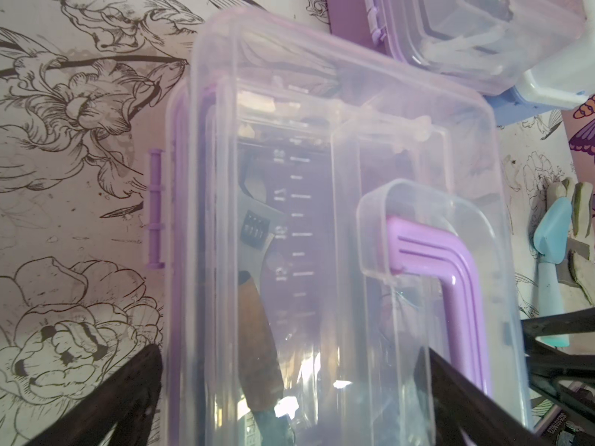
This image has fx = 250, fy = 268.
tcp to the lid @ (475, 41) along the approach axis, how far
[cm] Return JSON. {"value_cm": 15.0}
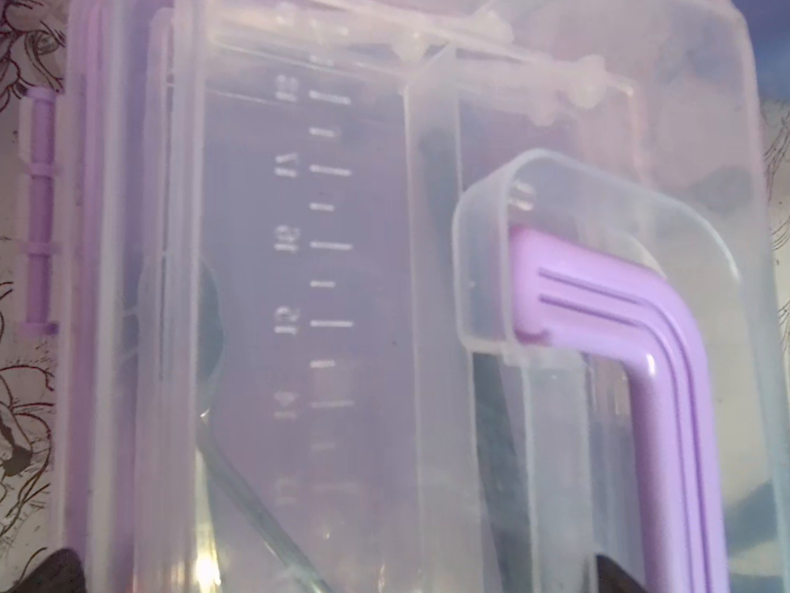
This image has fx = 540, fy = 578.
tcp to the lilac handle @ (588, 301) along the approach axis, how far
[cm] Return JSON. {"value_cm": 2.7}
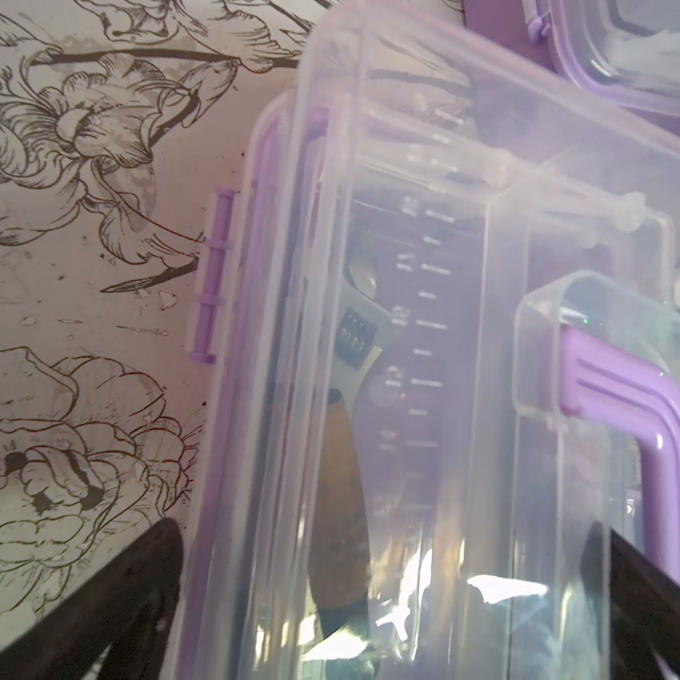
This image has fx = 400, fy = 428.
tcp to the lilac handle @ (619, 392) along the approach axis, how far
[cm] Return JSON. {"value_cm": 2.3}
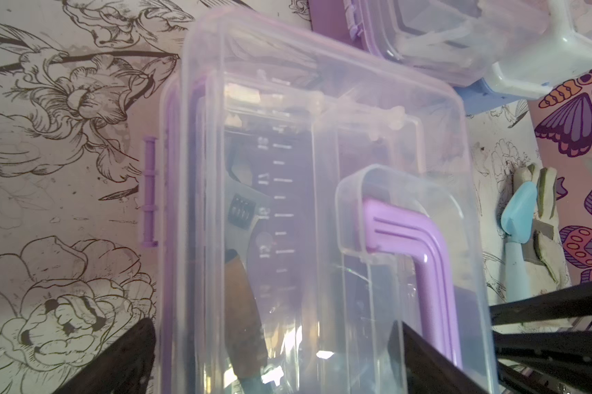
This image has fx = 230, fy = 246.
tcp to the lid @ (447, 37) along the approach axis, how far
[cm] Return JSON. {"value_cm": 15.0}
